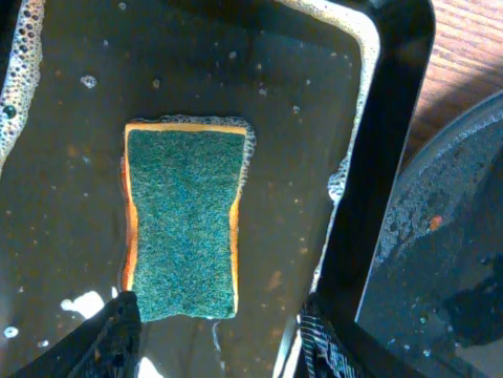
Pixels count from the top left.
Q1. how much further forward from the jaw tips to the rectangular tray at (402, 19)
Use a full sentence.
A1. To be level with the rectangular tray, the gripper must still advance 4.3 in.

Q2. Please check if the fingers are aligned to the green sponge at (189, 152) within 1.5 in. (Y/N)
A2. Y

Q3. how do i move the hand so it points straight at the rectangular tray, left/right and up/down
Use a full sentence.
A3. Centering the claw on the rectangular tray means moving it 3.4 in right and 2.9 in up.

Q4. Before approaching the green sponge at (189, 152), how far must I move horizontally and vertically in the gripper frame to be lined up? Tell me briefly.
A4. Move the gripper 0.5 in left and 0.9 in up.

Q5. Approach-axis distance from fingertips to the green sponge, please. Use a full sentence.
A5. The along-axis distance from the fingertips to the green sponge works out to 2.7 in.

